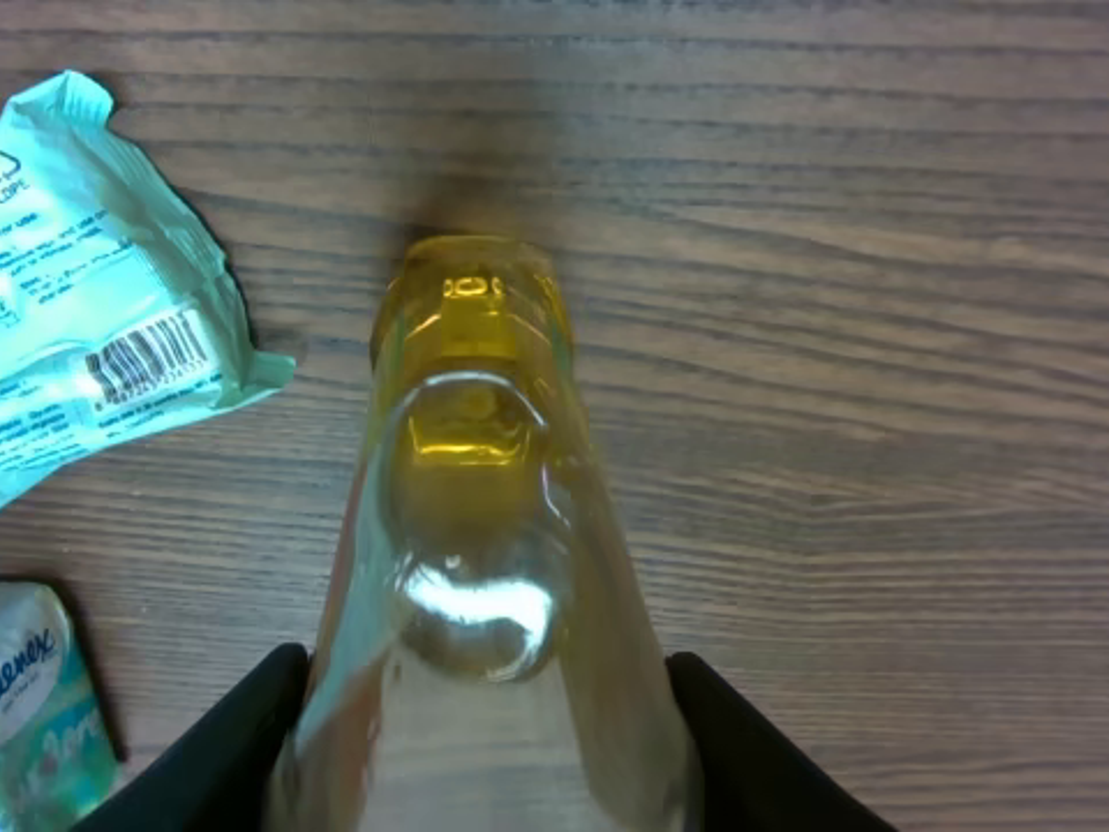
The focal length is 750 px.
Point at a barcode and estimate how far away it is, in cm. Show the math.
Pixel: (153, 354)
Opposite edges: (96, 381), (196, 335)
Size in the image = sqrt((196 - 96)^2 + (381 - 335)^2) = 110 px
Physical size ≈ 2.4 cm
Distance = focal length * physical size / size in the image = 750 * 2.4 / 110 = 16.4 cm
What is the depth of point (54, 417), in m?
0.16
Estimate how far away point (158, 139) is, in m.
0.17
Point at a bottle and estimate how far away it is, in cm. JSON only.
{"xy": [493, 719], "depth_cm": 7.6}
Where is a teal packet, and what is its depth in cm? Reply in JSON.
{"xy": [19, 336], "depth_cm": 15.6}
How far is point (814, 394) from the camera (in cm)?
19.5
